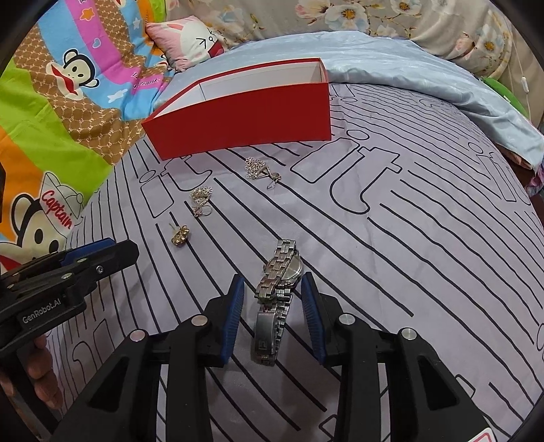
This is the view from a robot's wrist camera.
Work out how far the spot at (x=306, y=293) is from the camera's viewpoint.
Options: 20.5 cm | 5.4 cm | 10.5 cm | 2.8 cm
10.5 cm

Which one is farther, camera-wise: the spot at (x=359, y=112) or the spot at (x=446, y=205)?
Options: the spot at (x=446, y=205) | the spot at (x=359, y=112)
the spot at (x=359, y=112)

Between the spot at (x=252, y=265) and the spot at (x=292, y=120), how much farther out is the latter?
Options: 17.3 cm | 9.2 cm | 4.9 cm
4.9 cm

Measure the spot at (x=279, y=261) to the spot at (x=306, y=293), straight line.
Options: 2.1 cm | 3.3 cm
3.3 cm

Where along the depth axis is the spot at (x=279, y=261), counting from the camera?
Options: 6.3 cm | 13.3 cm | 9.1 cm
13.3 cm

